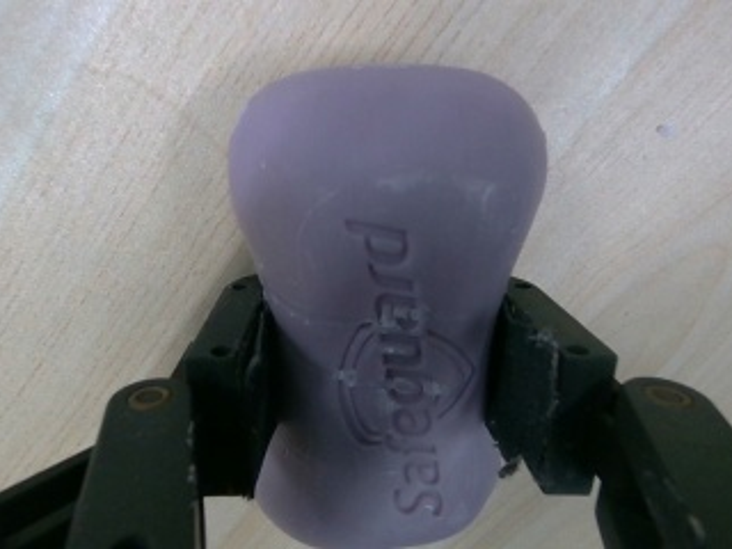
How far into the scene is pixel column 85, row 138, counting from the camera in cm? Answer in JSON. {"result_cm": 9.1}
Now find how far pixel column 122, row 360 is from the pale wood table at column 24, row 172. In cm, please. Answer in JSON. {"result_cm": 4.4}
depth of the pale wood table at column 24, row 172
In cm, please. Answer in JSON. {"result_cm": 9.1}
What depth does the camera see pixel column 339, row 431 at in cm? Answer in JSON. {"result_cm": 8.2}
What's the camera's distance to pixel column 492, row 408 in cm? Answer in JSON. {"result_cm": 8.9}
